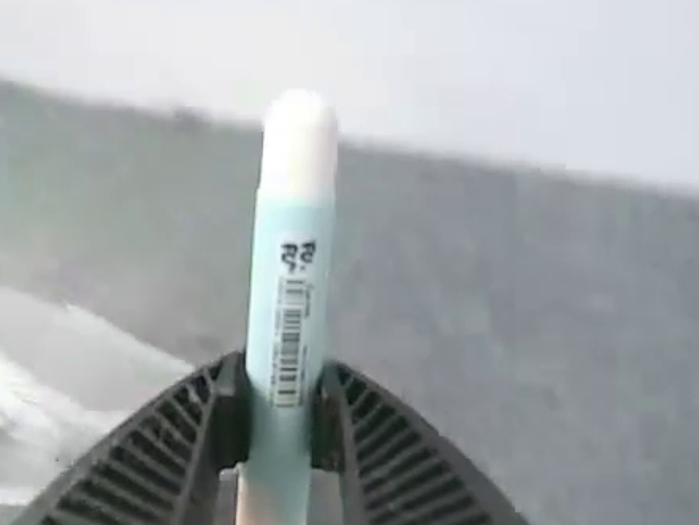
What's the range from the camera to the point at <685, 376>? Reply in plain English. Maybe 32.6 centimetres.
From the camera, how far is the point at <363, 357>? Reply in plain English. It's 35.5 centimetres away.
Identify whichever of the point at <655, 18> and the pale-blue pen at <292, 241> lies farther from the camera. Reply in plain English. the point at <655, 18>
How far away does the point at <205, 397> sit from the point where this was shot? Reply in plain English. Close to 11.6 centimetres.
does the camera sit more than 50 centimetres from the point at <604, 122> no
Distance of the point at <420, 34> from the lens? Reply in plain English. Roughly 42.7 centimetres.
Could you estimate how far the point at <303, 132> is from the camera? Reply in plain English. 11.0 centimetres from the camera.
